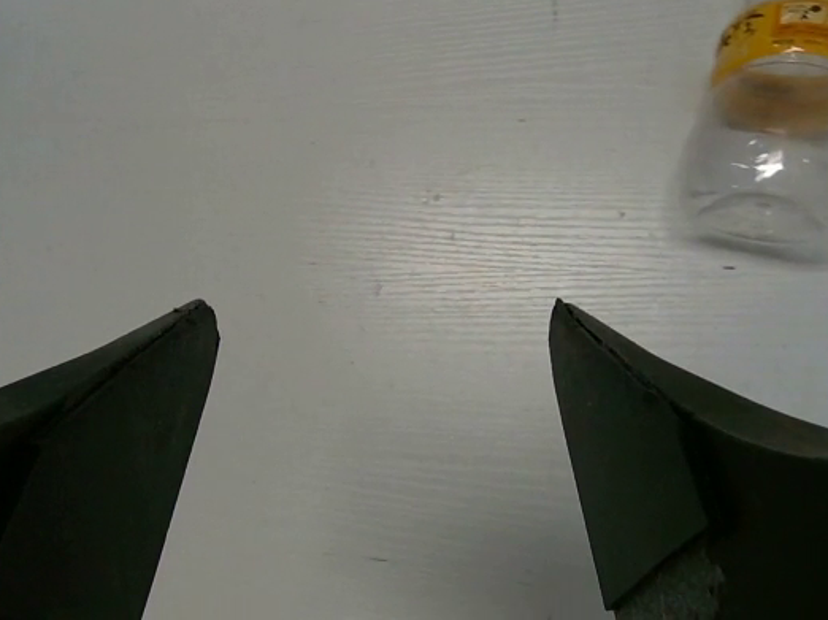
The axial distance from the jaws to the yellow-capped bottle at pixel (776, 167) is 120 mm.
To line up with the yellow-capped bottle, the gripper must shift right.
